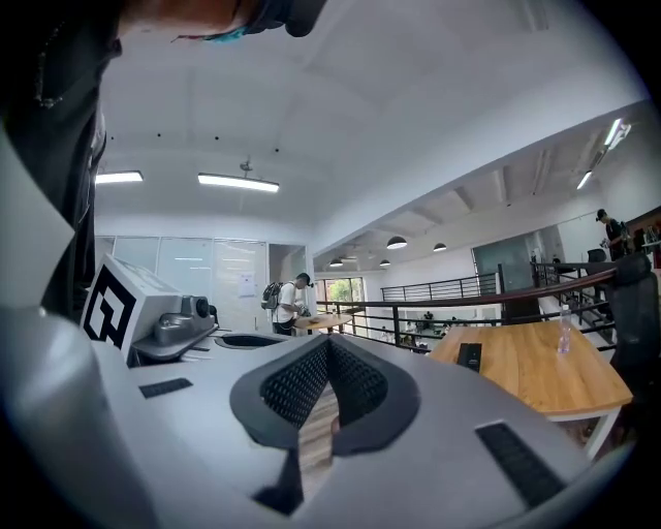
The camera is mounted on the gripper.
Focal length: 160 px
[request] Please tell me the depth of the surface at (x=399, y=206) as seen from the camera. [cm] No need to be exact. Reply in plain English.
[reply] The distance from the camera to the surface at (x=399, y=206) is 169cm.
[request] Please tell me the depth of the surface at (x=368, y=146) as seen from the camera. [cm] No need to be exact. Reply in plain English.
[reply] The distance from the camera to the surface at (x=368, y=146) is 212cm.
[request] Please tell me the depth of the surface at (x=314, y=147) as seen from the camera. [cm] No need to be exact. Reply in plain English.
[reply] The distance from the camera to the surface at (x=314, y=147) is 235cm.
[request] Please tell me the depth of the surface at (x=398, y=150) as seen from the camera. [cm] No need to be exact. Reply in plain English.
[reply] The distance from the camera to the surface at (x=398, y=150) is 167cm.
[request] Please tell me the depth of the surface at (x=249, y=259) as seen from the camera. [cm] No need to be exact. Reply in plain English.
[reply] The distance from the camera to the surface at (x=249, y=259) is 280cm.
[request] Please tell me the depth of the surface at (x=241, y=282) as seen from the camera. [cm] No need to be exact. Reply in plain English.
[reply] The distance from the camera to the surface at (x=241, y=282) is 261cm.
